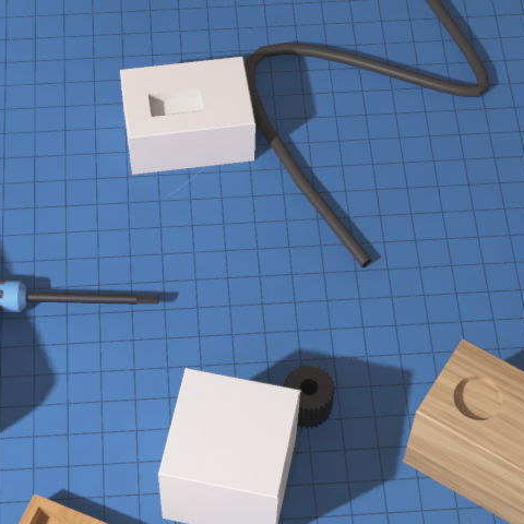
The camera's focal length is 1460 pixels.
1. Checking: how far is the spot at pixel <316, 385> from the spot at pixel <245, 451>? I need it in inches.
2.6 inches
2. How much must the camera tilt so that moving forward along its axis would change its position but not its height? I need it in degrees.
59°
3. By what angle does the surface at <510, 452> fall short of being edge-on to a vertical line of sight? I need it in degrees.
90°
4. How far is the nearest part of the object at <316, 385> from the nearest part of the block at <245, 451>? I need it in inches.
0.2 inches
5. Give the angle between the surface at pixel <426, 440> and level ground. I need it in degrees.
90°
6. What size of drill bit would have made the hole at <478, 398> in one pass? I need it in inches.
0.8 inches
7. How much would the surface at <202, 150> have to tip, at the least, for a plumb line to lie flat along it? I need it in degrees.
0°
